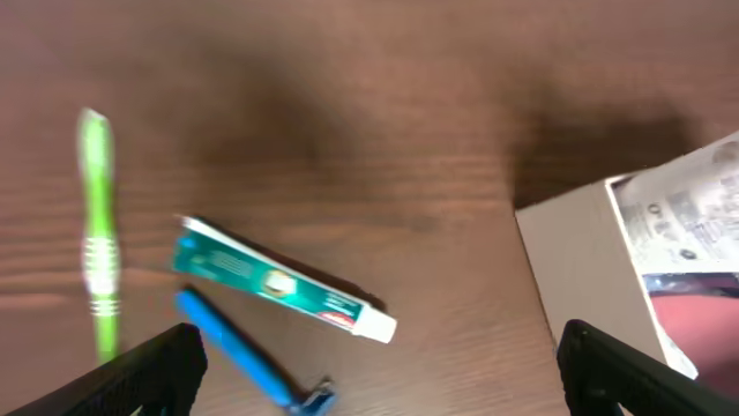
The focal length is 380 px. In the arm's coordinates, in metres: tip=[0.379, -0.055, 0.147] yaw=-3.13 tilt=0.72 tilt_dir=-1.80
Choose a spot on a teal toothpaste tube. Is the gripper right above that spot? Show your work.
Teal toothpaste tube: pixel (214, 258)
Spot straight below the gripper: (323, 318)
Error right in the image: about -0.068 m
Error up in the image: about 0.035 m
Image right, in the arm's axes = (cos(yaw), sin(yaw)) = (cos(-3.13), sin(-3.13)) = (-1.000, -0.012)
Image up, in the arm's axes = (-sin(yaw), cos(yaw)) = (0.012, -1.000)
Move = error right * image right + error up * image up = -0.068 * (-1.000, -0.012) + 0.035 * (0.012, -1.000) = (0.068, -0.034) m
Goal = tip + move = (0.379, -0.055) + (0.068, -0.034) = (0.447, -0.089) m
Length of the move = sqrt(0.068^2 + (-0.034)^2) = 0.076 m
Lined up (within 0.02 m)? 0.076 >= 0.02, so no
